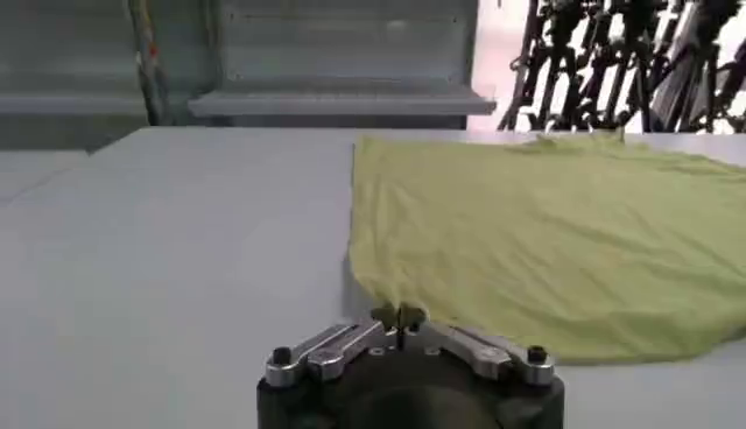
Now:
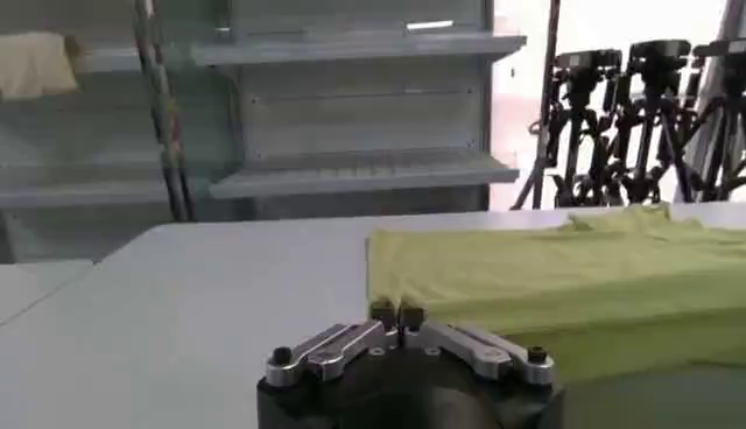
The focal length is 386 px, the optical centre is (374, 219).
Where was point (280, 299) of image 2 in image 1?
[275, 186]
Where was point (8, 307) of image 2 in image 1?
[13, 184]
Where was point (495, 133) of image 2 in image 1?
[477, 66]
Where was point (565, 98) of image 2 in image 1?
[548, 34]
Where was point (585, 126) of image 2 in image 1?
[563, 63]
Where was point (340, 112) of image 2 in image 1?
[323, 34]
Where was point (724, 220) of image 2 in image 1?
[670, 146]
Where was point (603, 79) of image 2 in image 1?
[585, 17]
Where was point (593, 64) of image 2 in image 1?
[578, 0]
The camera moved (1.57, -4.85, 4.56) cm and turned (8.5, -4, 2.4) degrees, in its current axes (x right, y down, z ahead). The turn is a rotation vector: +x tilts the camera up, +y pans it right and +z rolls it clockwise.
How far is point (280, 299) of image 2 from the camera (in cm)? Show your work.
Match in image 1: (275, 186)
Lens distortion: small
With the camera's turn undone = (275, 186) rotated by (-8.5, 4, -2.4) degrees = (303, 247)
Disparity in y = 247 - 299 = -52 px
Pixels from centre = 247 - 219 = 28 px
Depth = (focal length · move down - pixels from centre · move ahead) / disparity = (386 · (-4.85) - 28 · 4.56) / (-52) = (-1872.1 - 127.68) / (-52) = -1999.78 / (-52) = 38.5 cm
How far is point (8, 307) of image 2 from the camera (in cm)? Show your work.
Match in image 1: (13, 184)
Lens distortion: small
With the camera's turn undone = (13, 184) rotated by (-8.5, 4, -2.4) degrees = (60, 255)
Disparity in x = 60 - 8 = 52 px
Pixels from centre = 60 - 374 = -314 px
Depth = (focal length · move right - pixels from centre · move ahead) / disparity = (386 · 1.57 - (-314) · 4.56) / 52 = (606.02 - (-1431.84)) / 52 = 2037.86 / 52 = 39.2 cm
